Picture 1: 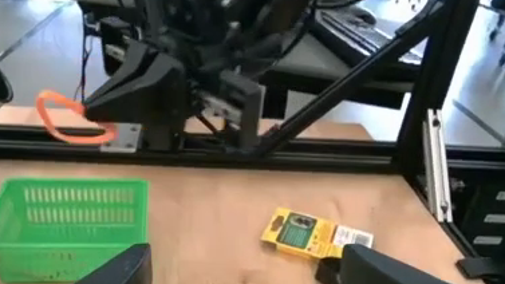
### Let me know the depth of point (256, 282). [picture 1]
Around 43.1 centimeters.

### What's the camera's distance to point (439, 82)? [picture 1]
Around 59.8 centimeters.

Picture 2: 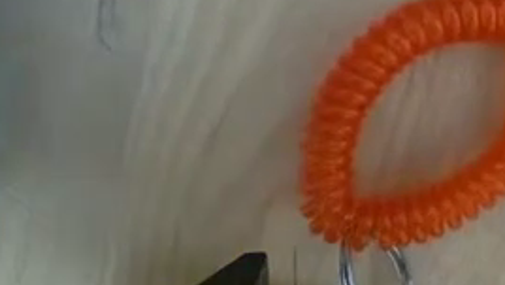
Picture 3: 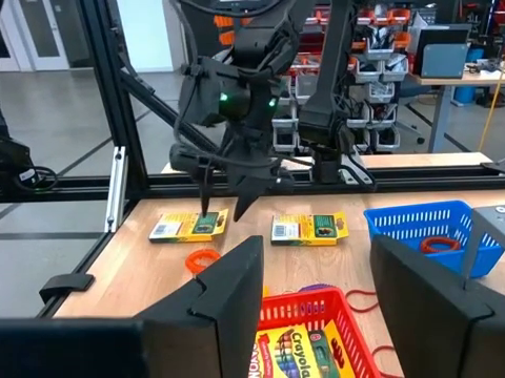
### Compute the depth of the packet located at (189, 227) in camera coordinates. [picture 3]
Around 55.6 centimeters.

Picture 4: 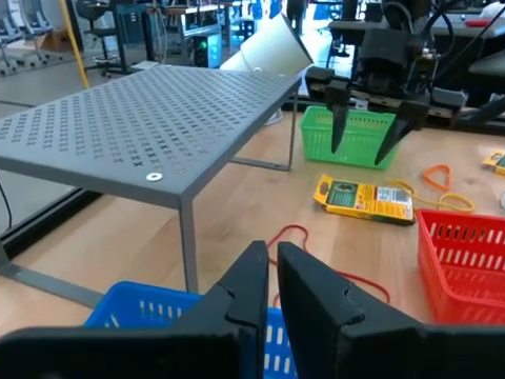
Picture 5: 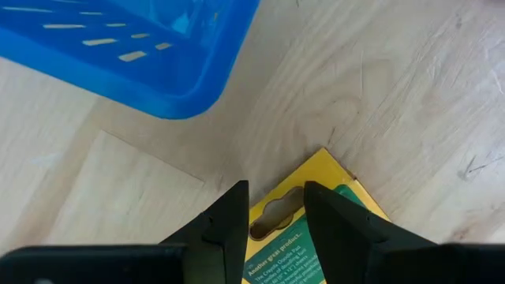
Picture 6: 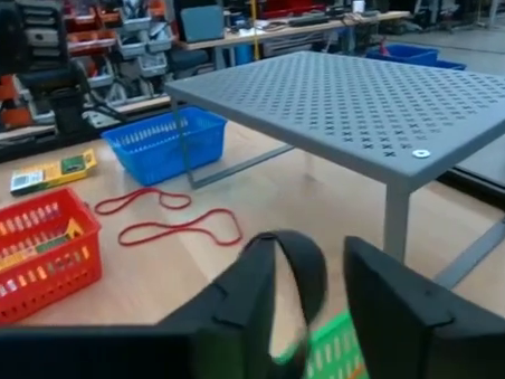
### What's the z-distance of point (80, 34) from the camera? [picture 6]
Around 206.3 centimeters.

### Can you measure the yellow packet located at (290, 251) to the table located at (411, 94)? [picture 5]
Around 8.6 centimeters.

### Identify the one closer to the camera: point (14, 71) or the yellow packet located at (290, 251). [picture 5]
Point (14, 71).

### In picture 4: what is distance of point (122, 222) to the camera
Around 39.2 centimeters.

